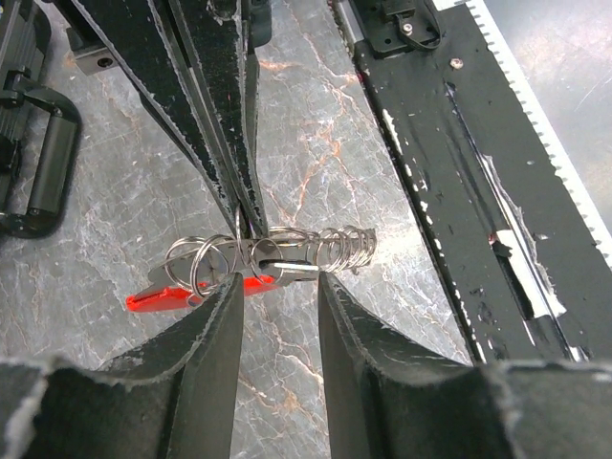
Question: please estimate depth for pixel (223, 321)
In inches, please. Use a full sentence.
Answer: The distance from the camera to pixel (223, 321) is 3.9 in.

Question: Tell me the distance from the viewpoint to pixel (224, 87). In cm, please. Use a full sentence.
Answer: In camera coordinates, pixel (224, 87) has a depth of 12.4 cm.

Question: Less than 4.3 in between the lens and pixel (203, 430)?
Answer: Yes

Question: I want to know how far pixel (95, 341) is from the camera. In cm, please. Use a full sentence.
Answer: The distance from the camera to pixel (95, 341) is 32.0 cm.

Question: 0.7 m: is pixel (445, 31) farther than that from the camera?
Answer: No

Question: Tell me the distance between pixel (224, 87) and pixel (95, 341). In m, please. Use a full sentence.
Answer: As the crow flies, pixel (224, 87) to pixel (95, 341) is 0.276 m.

